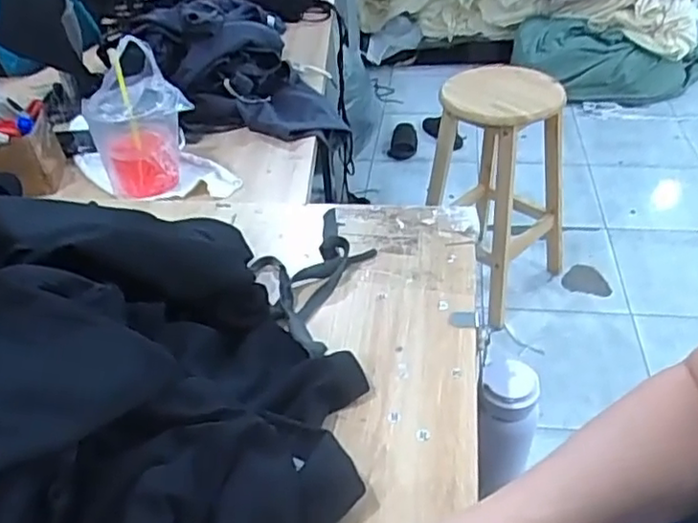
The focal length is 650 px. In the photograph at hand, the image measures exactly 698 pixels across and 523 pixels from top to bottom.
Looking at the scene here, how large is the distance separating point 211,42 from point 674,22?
6.177ft

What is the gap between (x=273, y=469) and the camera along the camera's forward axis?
1.631 feet

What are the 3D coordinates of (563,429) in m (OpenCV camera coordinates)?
(0.476, 0.374, 1.439)

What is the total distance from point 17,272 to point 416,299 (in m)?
0.38

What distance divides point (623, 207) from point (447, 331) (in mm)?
1572

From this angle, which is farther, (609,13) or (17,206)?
(609,13)

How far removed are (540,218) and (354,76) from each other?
100.6cm

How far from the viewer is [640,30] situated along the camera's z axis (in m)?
2.32

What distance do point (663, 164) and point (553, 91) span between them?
1.02 meters

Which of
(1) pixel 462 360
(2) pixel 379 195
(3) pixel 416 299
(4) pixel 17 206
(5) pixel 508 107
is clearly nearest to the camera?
(4) pixel 17 206

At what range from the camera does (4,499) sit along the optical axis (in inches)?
13.90

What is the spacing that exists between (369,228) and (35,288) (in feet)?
1.37

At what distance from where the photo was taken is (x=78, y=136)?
3.549 ft

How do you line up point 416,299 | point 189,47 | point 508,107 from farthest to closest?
point 508,107, point 189,47, point 416,299

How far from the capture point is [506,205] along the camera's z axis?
5.330 ft

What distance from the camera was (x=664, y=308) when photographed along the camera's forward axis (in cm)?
171.8

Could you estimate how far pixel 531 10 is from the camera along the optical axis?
2574mm

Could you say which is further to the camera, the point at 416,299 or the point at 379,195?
the point at 379,195

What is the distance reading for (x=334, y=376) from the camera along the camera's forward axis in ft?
1.92

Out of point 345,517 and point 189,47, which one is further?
point 189,47

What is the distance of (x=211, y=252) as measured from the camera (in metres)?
0.63

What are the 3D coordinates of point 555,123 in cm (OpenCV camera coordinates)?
(48.5, -32.4, 151.7)

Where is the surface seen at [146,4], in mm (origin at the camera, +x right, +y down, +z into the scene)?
(-500, -635, 1605)
